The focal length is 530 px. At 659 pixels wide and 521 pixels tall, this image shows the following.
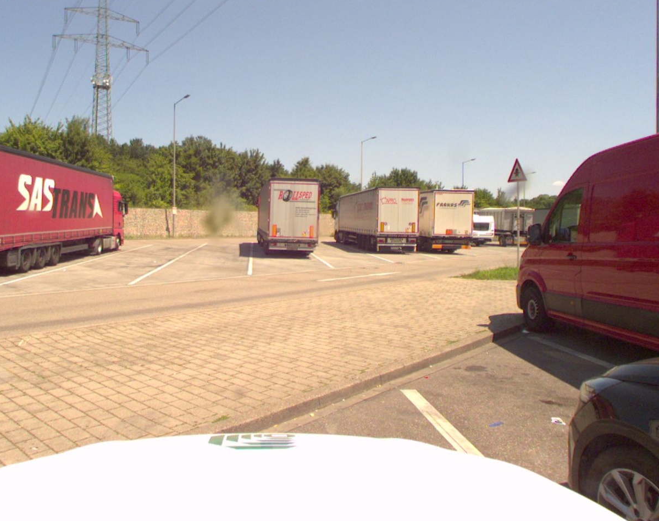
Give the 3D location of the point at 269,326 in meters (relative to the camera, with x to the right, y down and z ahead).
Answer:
(-0.92, 0.95, 7.74)

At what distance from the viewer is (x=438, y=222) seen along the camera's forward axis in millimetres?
34290

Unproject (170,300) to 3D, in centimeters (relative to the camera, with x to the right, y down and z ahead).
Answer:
(-347, 86, 1112)

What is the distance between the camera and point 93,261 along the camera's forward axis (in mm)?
21372

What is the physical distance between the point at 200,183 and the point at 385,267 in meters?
35.6

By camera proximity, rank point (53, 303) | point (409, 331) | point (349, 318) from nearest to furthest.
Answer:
point (409, 331) < point (349, 318) < point (53, 303)

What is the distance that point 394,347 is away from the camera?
6810 mm

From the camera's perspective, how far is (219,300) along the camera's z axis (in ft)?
36.8

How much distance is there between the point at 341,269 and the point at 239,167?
39874 mm

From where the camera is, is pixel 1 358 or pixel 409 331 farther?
pixel 409 331

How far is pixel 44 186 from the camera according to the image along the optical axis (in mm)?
17720

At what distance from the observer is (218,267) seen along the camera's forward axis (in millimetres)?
21218

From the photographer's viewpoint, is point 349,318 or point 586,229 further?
point 349,318

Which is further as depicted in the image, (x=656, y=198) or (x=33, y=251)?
(x=33, y=251)

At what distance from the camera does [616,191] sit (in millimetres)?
6661

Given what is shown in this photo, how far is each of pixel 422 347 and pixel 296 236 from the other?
20239 mm

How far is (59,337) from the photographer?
6.54 m

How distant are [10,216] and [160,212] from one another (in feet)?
104

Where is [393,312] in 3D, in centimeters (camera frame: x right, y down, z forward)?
(100, 87, 955)

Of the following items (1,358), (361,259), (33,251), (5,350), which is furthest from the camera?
(361,259)

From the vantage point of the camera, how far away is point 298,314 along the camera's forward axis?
8883 millimetres

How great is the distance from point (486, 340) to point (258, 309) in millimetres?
3674

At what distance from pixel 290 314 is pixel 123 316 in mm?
2890
